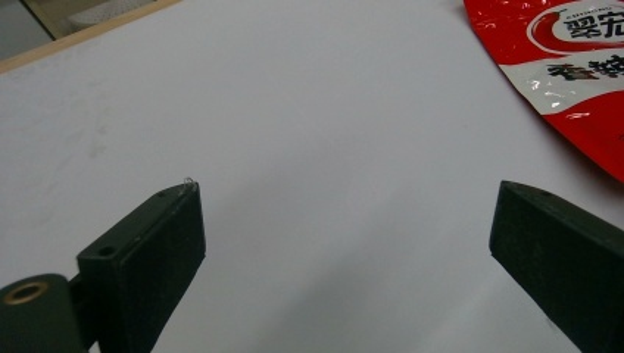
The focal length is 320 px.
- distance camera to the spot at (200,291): 16 centimetres
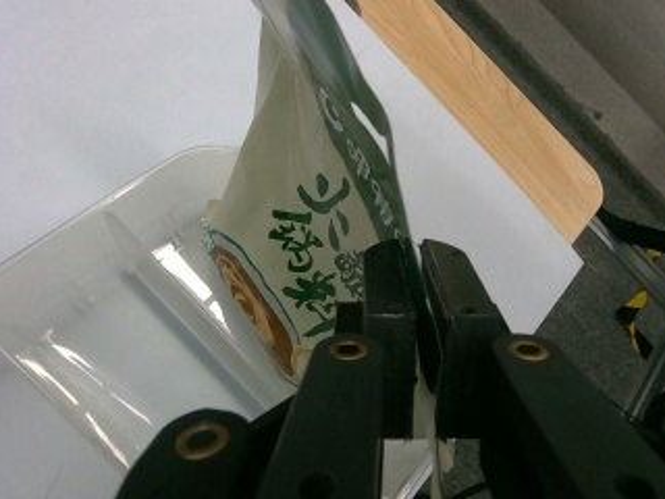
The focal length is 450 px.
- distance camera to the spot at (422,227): 27 centimetres
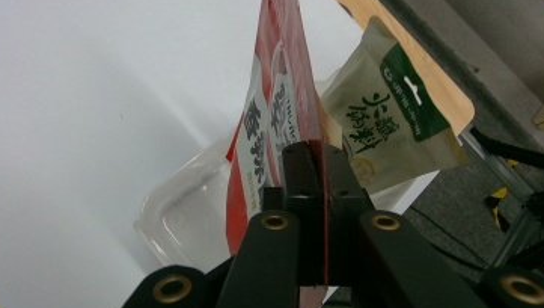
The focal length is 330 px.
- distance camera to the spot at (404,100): 26 centimetres
